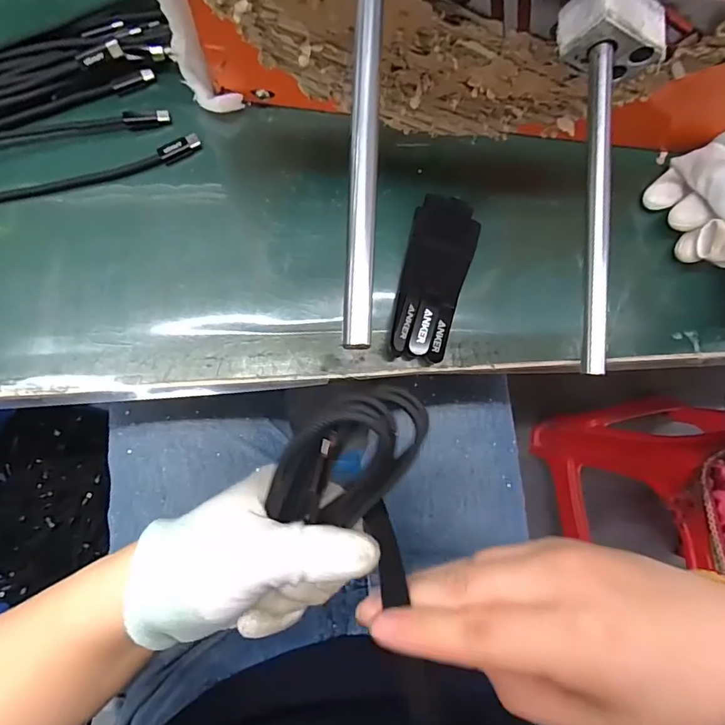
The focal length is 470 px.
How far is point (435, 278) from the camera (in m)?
0.29
